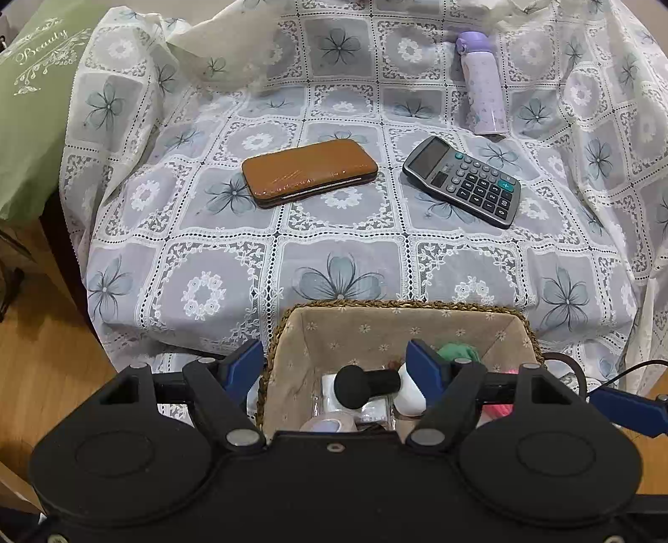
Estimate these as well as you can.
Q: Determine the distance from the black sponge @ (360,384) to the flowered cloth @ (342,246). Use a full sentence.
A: Going straight from the black sponge @ (360,384) to the flowered cloth @ (342,246) covers 4.9 inches.
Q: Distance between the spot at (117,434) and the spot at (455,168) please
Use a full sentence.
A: The straight-line distance between the spot at (117,434) and the spot at (455,168) is 16.3 inches.
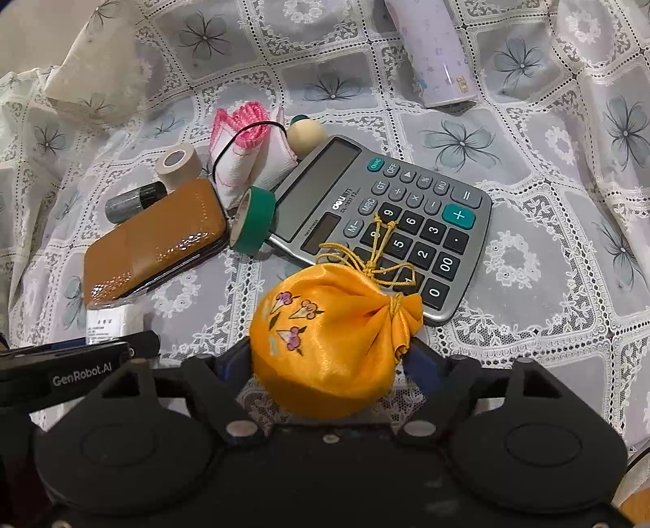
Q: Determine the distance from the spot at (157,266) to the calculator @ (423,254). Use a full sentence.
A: Going straight from the spot at (157,266) to the calculator @ (423,254) covers 7.6 inches.
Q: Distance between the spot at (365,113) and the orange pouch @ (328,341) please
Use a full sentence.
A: The straight-line distance between the spot at (365,113) and the orange pouch @ (328,341) is 10.5 inches.
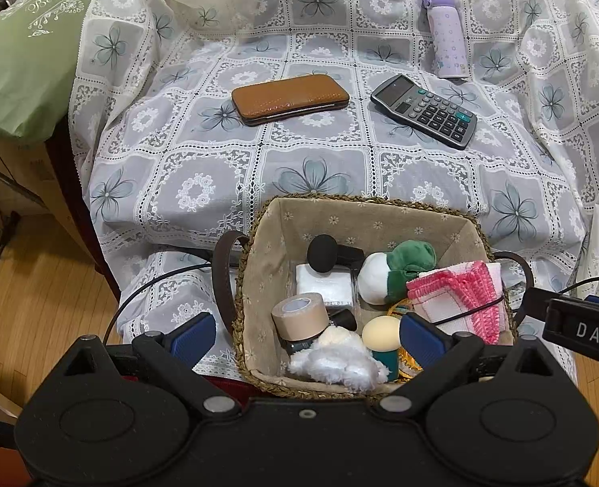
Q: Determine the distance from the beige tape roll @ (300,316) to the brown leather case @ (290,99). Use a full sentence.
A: Going straight from the beige tape roll @ (300,316) to the brown leather case @ (290,99) covers 10.7 inches.
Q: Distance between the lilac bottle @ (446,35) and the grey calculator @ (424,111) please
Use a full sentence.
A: The straight-line distance between the lilac bottle @ (446,35) and the grey calculator @ (424,111) is 8.9 inches.
